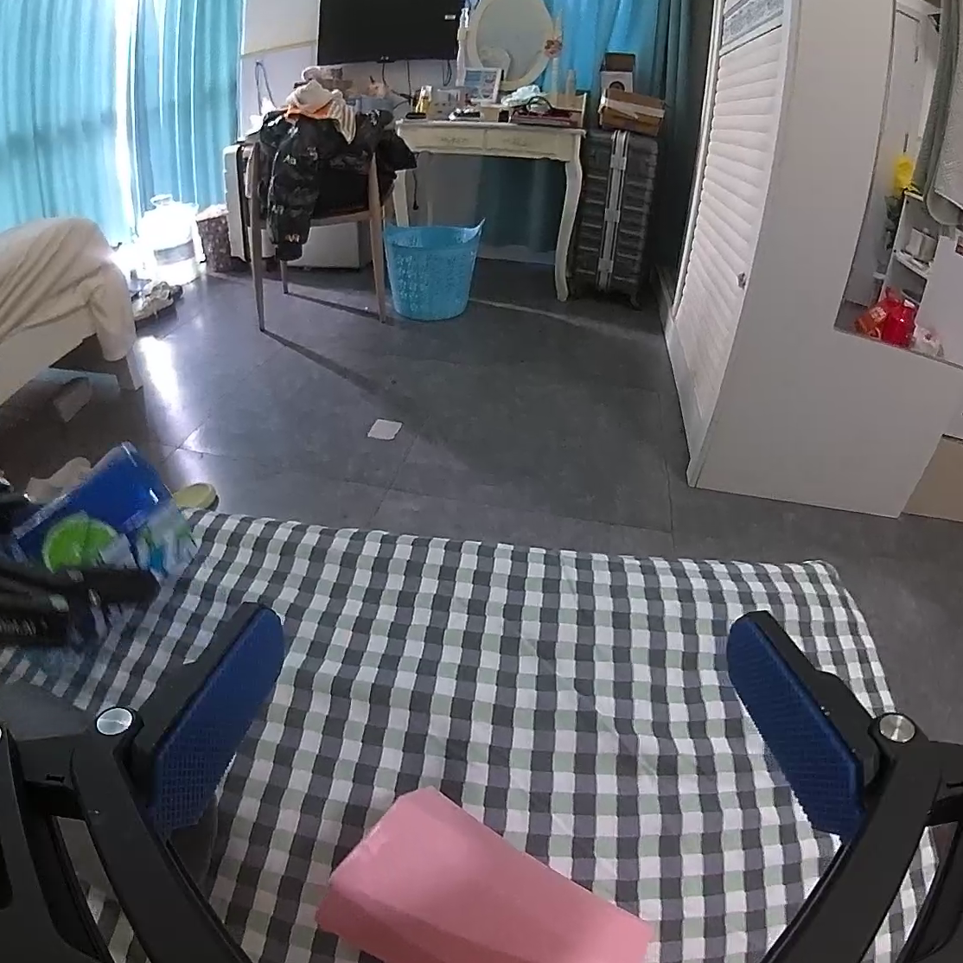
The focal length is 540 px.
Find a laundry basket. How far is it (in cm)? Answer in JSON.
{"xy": [429, 259], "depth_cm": 170.0}
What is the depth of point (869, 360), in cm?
89.2
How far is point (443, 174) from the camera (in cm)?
220.5
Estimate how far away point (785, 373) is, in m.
0.958
